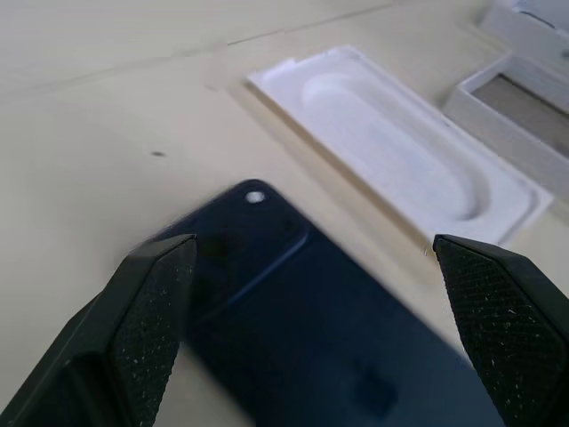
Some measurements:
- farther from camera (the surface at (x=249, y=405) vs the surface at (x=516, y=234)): surface at (x=516, y=234)
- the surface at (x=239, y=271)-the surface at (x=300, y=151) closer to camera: surface at (x=239, y=271)
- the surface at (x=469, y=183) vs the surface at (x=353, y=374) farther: surface at (x=469, y=183)
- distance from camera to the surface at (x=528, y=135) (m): 0.227
